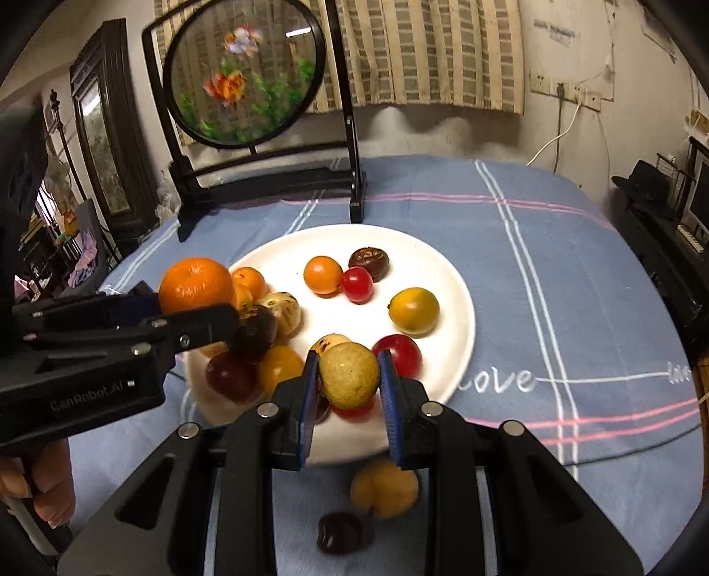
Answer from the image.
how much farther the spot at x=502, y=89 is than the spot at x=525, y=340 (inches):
15.3
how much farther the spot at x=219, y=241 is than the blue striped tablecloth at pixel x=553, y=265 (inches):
5.8
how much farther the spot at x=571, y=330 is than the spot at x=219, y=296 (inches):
2.2
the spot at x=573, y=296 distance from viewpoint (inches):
8.4
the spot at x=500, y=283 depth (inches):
9.7
